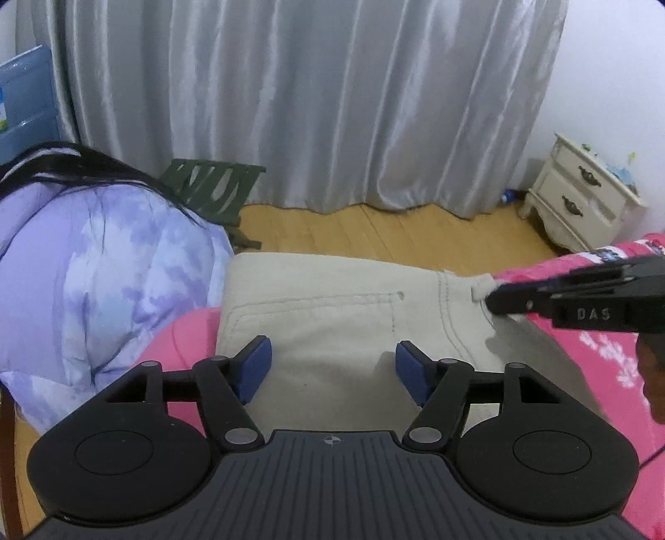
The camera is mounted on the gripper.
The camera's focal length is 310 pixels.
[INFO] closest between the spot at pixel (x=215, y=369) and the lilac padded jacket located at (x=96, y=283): The spot at pixel (x=215, y=369)
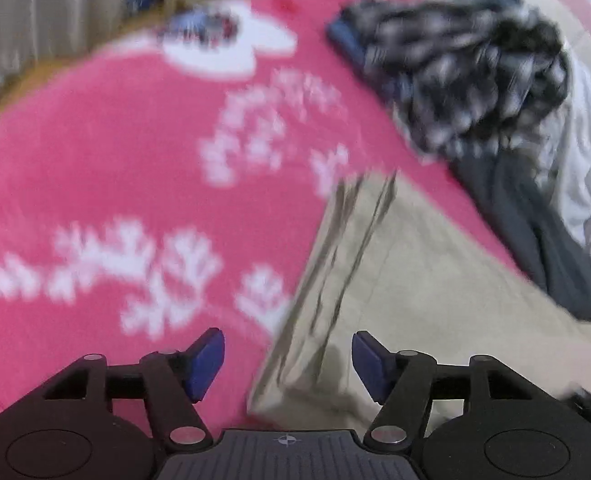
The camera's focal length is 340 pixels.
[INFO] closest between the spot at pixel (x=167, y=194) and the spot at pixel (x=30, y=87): The spot at pixel (x=167, y=194)
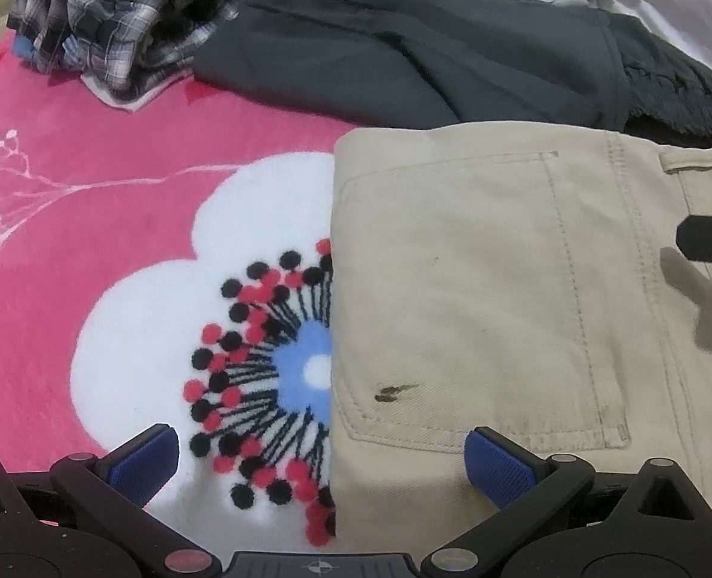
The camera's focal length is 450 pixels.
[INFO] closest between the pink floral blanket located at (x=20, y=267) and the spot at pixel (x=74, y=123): The pink floral blanket located at (x=20, y=267)
